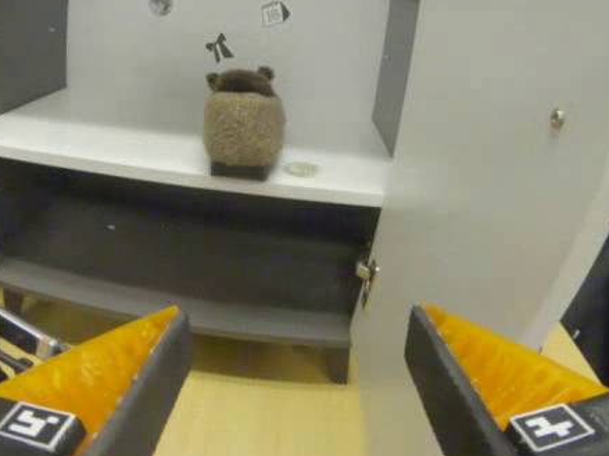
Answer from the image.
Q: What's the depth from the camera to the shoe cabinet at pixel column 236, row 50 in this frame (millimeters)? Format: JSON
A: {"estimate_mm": 585}
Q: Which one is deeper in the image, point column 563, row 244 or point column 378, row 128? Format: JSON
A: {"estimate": "point column 378, row 128"}
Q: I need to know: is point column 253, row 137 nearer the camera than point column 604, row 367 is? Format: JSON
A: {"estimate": true}
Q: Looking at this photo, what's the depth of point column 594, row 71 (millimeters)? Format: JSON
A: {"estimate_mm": 119}
